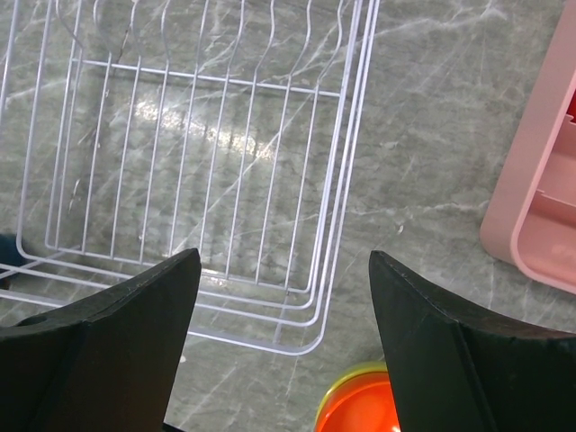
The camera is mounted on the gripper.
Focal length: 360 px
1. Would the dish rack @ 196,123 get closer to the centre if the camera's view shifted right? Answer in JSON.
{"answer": "no"}
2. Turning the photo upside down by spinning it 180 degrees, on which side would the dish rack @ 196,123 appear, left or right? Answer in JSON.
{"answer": "right"}
